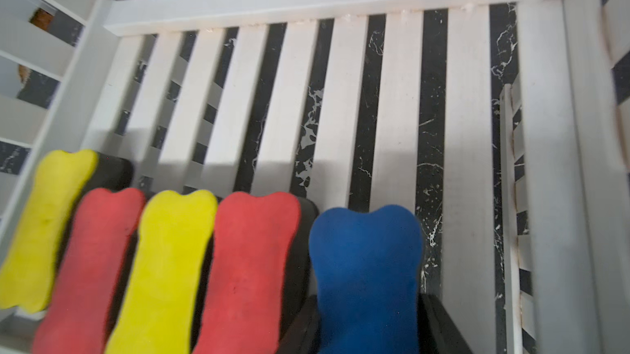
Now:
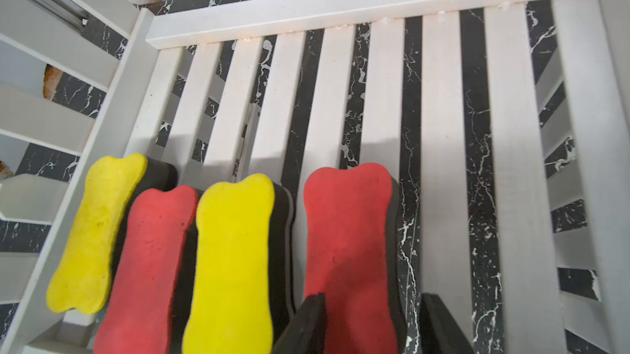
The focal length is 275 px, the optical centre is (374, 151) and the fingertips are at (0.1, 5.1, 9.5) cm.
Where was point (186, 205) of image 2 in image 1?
[131, 210]
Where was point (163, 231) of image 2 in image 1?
[107, 235]
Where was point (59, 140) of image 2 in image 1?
[7, 133]
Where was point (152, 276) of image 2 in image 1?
[93, 280]
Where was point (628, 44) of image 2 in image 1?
[583, 57]
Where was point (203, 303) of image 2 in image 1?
[130, 317]
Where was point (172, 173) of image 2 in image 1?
[127, 168]
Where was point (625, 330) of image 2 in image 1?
[552, 345]
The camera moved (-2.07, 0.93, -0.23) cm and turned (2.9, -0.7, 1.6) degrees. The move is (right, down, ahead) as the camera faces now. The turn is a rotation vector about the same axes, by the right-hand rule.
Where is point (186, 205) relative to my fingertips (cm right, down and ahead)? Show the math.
Same point in image 1: (131, 210)
Lens distortion: small
With the camera's turn undone = (131, 210) rotated by (-2.9, 0.7, -1.6) degrees = (136, 231)
Parallax in x = 136 − 186 = -50 px
Pixels from centre = 136 − 374 = -238 px
Depth = (focal length × move right − pixels from centre × move ahead) ÷ parallax = (275 × (-2.07) − (-238) × (-0.23)) ÷ (-50) = (-569.25 − 54.74) ÷ (-50) = -623.99 ÷ (-50) = 12.5 cm
Right of the camera ≈ -8.5 cm
Down from the camera ≈ 2.3 cm
From the fingertips = (right, down, depth) − fingertips = (-8.5, 2.3, 12.5) − (0.1, 5.1, 9.5) = (-8.6, -2.8, 3.0) cm
If I closed now, would that point be between the fingertips? no
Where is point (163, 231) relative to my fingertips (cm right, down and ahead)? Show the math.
Same point in image 1: (107, 235)
Lens distortion: small
With the camera's turn undone = (107, 235) rotated by (-2.9, 0.7, -1.6) degrees = (112, 257)
Parallax in x = 112 − 163 = -51 px
Pixels from centre = 112 − 374 = -262 px
Depth = (focal length × move right − pixels from centre × move ahead) ÷ parallax = (275 × (-2.07) − (-262) × (-0.23)) ÷ (-51) = (-569.25 − 60.26) ÷ (-51) = -629.51 ÷ (-51) = 12.3 cm
Right of the camera ≈ -9.4 cm
Down from the camera ≈ 3.3 cm
From the fingertips = (right, down, depth) − fingertips = (-9.4, 3.3, 12.3) − (0.1, 5.1, 9.5) = (-9.5, -1.8, 2.8) cm
If I closed now, would that point be between the fingertips? no
